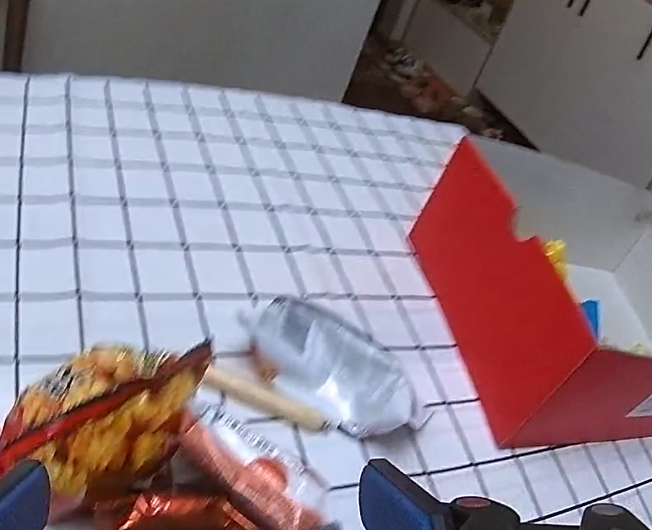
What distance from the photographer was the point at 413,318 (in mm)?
456

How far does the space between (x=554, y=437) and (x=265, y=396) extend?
0.211 m

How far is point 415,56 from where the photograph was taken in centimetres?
306.6

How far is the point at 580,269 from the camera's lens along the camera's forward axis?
61.2cm

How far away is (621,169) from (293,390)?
2110 millimetres

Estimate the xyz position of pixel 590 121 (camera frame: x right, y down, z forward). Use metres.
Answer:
(1.039, -0.561, 2.191)

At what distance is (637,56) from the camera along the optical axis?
1.973 metres

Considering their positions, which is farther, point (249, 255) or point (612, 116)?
point (612, 116)

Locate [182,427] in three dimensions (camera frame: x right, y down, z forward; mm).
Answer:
(-60, 68, 249)

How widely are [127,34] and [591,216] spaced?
0.991 metres

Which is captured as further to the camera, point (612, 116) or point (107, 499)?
point (612, 116)

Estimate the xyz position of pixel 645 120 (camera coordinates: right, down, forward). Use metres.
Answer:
(1.168, -0.531, 1.973)

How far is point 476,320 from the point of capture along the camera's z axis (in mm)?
432

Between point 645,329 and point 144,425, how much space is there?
53.8cm

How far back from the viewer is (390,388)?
1.141ft

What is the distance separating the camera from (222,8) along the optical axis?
1218mm

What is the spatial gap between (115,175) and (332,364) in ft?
0.739

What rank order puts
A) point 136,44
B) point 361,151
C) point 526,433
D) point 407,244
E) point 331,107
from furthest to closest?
point 136,44 → point 331,107 → point 361,151 → point 407,244 → point 526,433

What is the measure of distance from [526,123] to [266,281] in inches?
91.64

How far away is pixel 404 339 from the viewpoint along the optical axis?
43.4 centimetres

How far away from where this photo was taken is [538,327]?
37.2cm

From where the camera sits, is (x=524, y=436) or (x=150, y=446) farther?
(x=524, y=436)

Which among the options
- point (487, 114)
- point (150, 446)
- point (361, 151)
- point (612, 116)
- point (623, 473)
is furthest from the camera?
point (487, 114)
